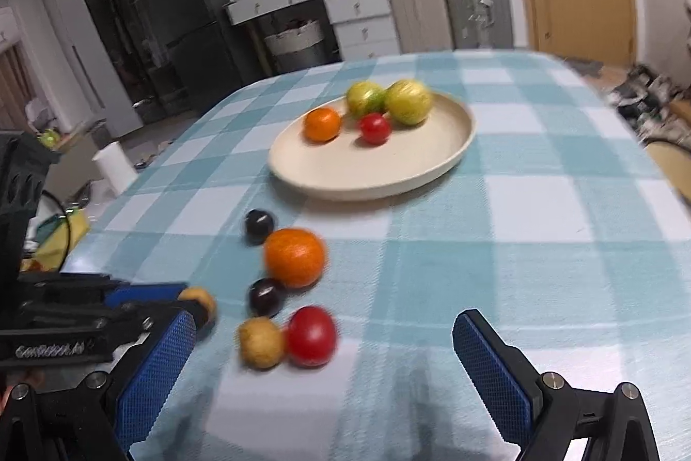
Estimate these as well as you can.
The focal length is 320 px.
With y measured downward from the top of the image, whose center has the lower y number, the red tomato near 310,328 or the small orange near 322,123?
The small orange.
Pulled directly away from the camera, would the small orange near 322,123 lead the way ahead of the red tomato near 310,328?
Yes.
